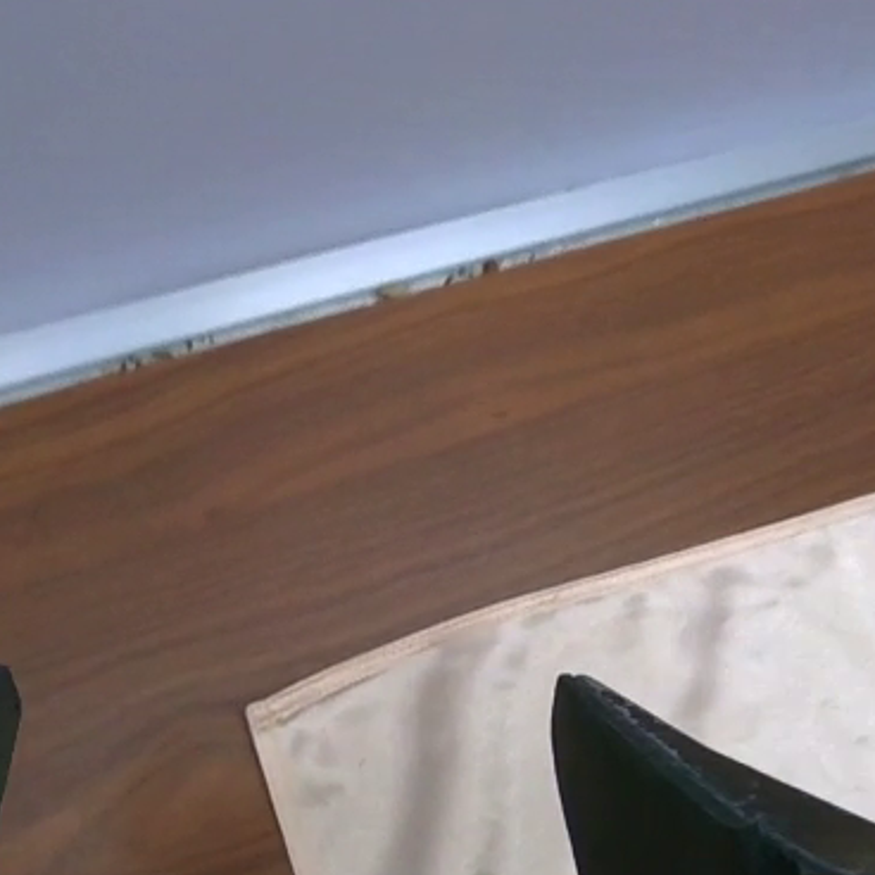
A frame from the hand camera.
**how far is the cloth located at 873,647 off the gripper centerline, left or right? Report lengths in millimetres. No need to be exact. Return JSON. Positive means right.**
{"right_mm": 214}

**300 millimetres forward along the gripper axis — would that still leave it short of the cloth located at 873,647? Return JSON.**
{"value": false}

